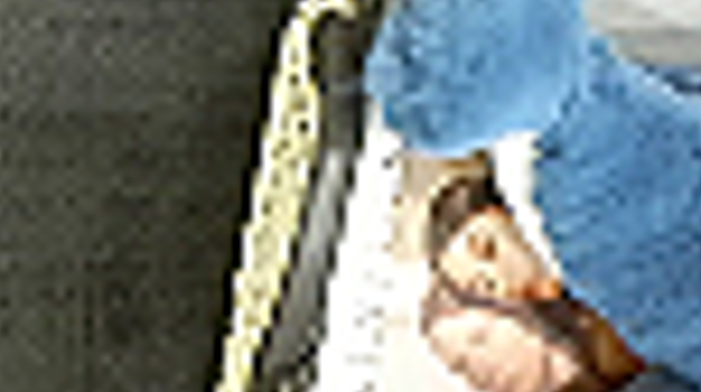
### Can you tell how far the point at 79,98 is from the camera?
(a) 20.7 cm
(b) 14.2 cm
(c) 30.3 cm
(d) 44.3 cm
d

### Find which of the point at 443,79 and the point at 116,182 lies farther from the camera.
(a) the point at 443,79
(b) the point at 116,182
b

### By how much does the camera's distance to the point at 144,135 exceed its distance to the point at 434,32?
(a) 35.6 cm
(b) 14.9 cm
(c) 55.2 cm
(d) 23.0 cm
d

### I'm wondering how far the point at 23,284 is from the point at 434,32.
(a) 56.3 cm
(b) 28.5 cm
b

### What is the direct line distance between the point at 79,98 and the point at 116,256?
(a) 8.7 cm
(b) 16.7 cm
a

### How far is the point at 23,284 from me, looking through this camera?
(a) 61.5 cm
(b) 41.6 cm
b

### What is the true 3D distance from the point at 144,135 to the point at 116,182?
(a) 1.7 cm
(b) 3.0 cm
b

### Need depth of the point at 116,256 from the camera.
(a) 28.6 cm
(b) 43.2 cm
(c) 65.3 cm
b

